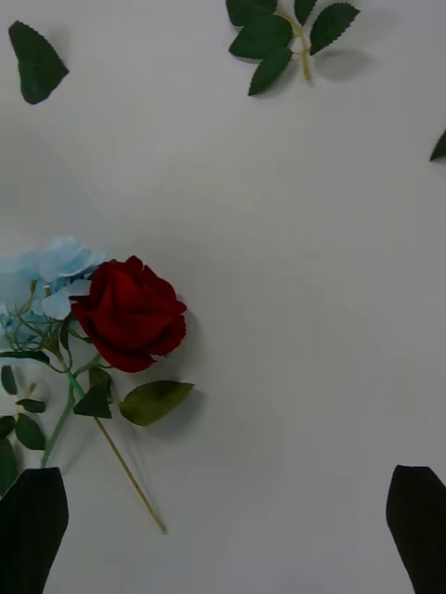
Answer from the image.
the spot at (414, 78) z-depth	24.8 cm
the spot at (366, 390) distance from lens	24.2 cm
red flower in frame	1
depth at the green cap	no green cap in this image
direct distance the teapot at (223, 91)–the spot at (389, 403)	not found
